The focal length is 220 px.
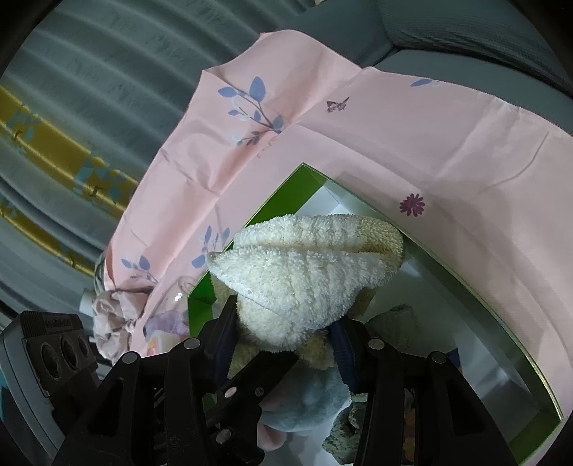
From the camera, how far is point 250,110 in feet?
1.344

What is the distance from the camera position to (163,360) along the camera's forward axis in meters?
0.071

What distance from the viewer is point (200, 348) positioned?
0.075 meters

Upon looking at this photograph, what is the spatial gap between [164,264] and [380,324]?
2.122 feet

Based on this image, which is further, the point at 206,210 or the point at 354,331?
the point at 206,210

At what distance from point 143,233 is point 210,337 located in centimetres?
59.5

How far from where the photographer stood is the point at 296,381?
0.113 m

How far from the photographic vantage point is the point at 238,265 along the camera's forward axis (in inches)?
3.93

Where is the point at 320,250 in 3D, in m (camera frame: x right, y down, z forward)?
(0.017, 0.002, 0.103)

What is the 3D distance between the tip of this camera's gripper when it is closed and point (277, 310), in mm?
38

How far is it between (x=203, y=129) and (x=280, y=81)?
0.703 feet

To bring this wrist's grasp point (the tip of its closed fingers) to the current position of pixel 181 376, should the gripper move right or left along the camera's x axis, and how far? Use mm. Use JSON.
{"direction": "left", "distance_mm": 36}

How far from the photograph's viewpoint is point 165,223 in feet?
1.755

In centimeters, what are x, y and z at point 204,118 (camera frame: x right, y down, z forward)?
(-19.4, -30.6, 44.5)

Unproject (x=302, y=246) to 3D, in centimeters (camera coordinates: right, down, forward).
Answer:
(0.9, 0.0, 10.5)

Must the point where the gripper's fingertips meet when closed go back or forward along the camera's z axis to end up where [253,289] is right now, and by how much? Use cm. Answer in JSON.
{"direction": "back", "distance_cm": 3.5}

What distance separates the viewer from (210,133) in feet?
1.491

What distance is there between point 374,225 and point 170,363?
11.2 centimetres

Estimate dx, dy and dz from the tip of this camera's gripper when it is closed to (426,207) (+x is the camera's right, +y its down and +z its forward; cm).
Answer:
(12.9, -7.2, 4.2)

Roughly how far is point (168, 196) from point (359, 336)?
22.14 inches

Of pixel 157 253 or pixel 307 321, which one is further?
pixel 157 253

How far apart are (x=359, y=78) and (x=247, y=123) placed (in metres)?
0.266

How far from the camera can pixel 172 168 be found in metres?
0.483

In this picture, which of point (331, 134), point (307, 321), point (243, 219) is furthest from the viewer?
point (243, 219)

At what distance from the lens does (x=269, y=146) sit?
0.437 m

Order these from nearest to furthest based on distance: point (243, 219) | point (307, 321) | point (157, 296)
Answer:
point (307, 321)
point (243, 219)
point (157, 296)

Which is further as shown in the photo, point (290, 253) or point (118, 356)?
point (118, 356)
